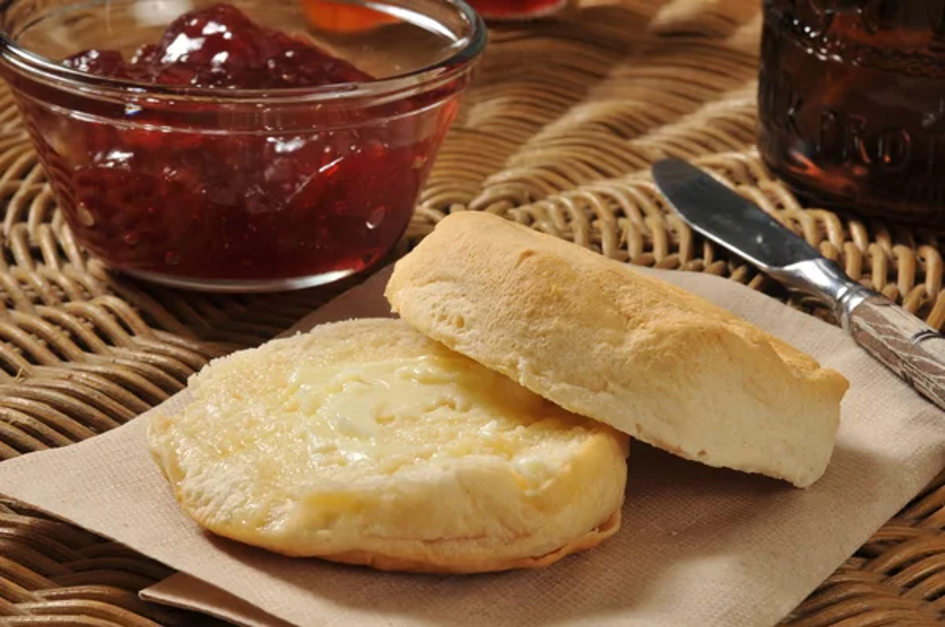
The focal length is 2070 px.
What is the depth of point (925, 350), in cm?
36.2
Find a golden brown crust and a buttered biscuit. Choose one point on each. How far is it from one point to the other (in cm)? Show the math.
Golden brown crust: at (619, 347), depth ≈ 31.5 cm
Buttered biscuit: at (389, 457), depth ≈ 31.1 cm
Gap across the image ≈ 3.8 cm
Depth gap = 31.5 − 31.1 = 0.4 cm
Total distance = √(gap across the image² + depth gap²) = √(3.8² + 0.4²) = 3.8 cm
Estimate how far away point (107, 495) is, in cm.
32.5
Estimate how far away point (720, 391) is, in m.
0.317
